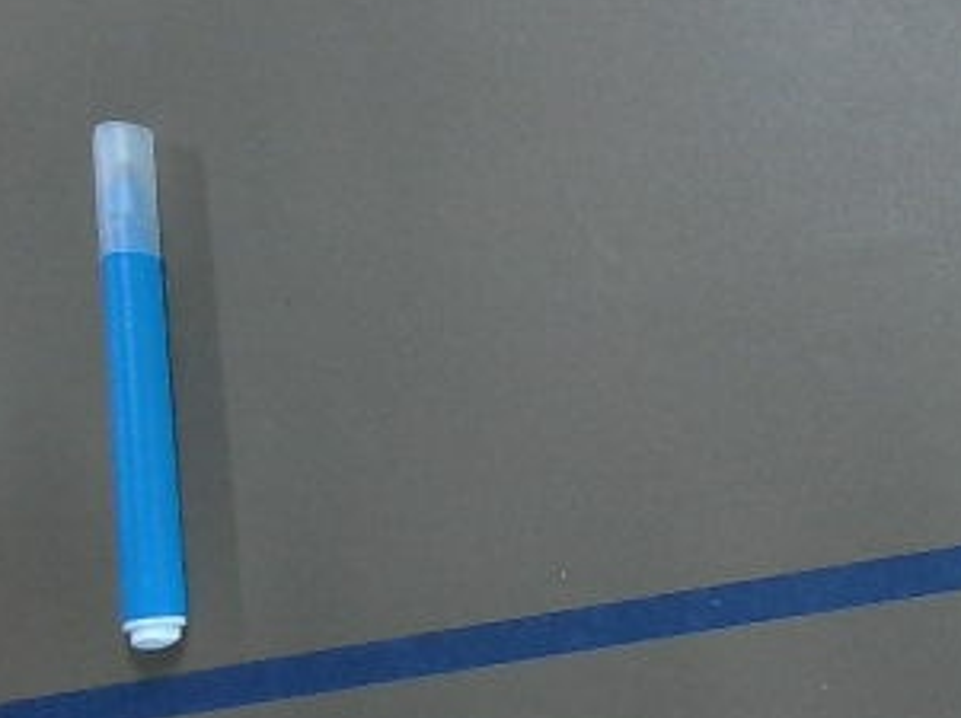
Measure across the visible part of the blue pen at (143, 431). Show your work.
True span ~ 13.6 cm
Endpoints: (126, 121), (156, 653)
Span in the image = sqrt((156 - 126)**2 + (653 - 121)**2) = 533 px
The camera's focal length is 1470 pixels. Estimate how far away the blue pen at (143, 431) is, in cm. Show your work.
Depth = focal length * true span / span in the image = 1470 * 13.6 / 533 = 37.5 cm
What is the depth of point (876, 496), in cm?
34.4
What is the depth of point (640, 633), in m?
0.345
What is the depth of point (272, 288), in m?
0.375
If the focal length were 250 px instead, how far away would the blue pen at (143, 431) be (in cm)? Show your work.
Depth = focal length * true span / span in the image = 250 * 13.6 / 533 = 6.4 cm
